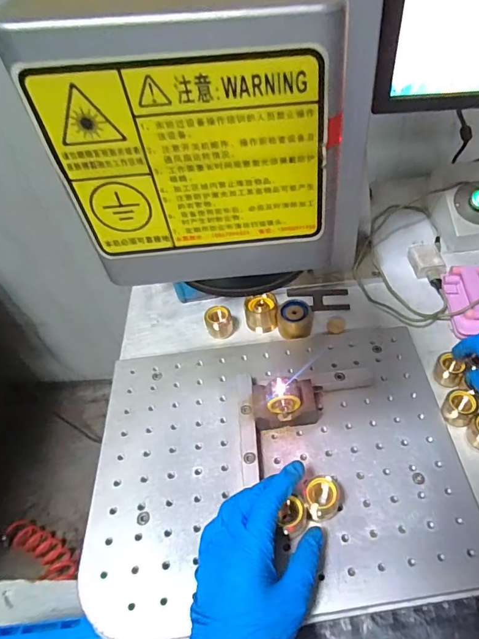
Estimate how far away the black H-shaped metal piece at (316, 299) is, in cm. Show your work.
Endpoints: (286, 293), (348, 293)
True size ~ 8.0 cm
Apparent size = 348 - 286 = 62 px
Focal length ~ 420 px
Depth = focal length * true size / apparent size = 420 * 8.0 / 62 = 54.2 cm
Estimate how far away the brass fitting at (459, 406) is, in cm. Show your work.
Endpoints: (459, 389), (459, 427)
True size ~ 3.8 cm
Apparent size = 427 - 389 = 38 px
Depth = focal length * true size / apparent size = 420 * 3.8 / 38 = 42.0 cm
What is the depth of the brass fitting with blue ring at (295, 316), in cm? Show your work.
Endpoints: (295, 299), (295, 339)
True size ~ 4.7 cm
Apparent size = 339 - 299 = 40 px
Depth = focal length * true size / apparent size = 420 * 4.7 / 40 = 49.4 cm
